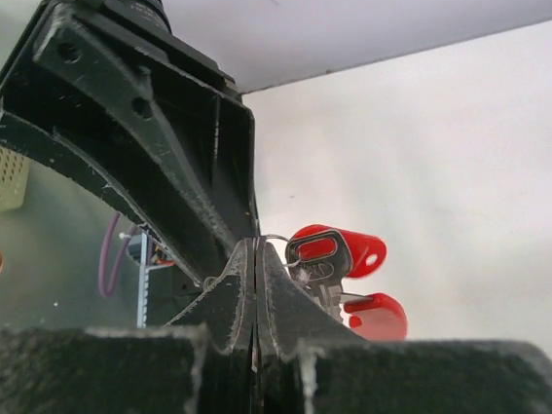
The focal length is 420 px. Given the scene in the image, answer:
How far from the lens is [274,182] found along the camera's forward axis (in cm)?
59.6

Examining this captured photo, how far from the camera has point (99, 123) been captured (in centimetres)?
18.7

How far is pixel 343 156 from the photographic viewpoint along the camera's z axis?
0.600m

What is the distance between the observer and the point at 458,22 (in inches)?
28.46

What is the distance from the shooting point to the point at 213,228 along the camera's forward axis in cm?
17.7

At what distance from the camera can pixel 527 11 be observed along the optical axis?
2.373 ft

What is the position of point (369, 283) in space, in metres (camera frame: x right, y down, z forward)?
(0.107, 0.089, 0.490)

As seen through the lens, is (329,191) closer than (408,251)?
No

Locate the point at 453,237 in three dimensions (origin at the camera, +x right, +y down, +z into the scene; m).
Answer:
(0.209, 0.036, 0.503)

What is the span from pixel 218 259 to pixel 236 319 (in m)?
0.112

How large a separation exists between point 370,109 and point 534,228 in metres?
0.276

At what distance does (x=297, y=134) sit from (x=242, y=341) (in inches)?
23.06

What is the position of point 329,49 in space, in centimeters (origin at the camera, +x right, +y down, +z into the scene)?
(9.2, -27.4, 72.9)

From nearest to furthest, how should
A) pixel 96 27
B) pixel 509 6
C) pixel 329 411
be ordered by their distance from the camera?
pixel 329 411 < pixel 96 27 < pixel 509 6

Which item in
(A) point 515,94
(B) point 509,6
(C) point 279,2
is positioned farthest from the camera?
(B) point 509,6

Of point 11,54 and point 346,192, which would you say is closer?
point 11,54

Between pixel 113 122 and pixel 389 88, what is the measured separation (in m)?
0.554

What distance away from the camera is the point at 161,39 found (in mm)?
181

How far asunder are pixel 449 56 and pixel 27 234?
71.1 centimetres

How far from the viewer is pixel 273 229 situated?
55.4 centimetres

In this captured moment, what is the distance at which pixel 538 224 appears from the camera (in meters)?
0.493

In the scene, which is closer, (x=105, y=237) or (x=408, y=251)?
(x=408, y=251)

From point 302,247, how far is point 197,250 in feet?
0.179
